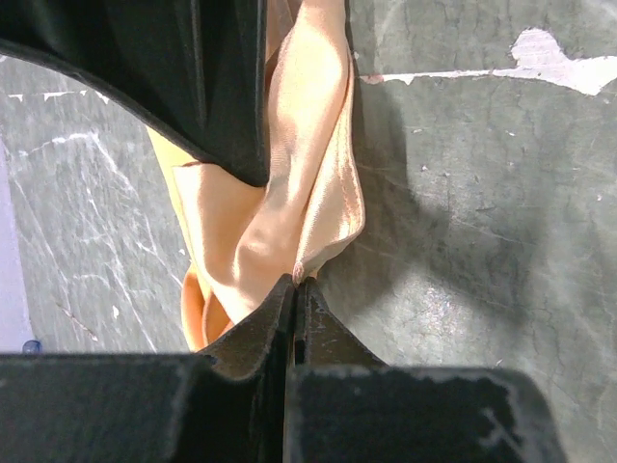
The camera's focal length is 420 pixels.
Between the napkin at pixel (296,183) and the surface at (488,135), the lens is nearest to the surface at (488,135).
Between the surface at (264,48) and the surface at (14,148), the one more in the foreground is the surface at (264,48).
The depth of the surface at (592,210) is 12 cm.
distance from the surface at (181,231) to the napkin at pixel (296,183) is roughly 13 cm
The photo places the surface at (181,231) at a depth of 27 cm.
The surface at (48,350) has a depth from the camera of 52 cm.
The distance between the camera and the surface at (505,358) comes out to 14 cm.
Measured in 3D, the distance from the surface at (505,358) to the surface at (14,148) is 54 cm.
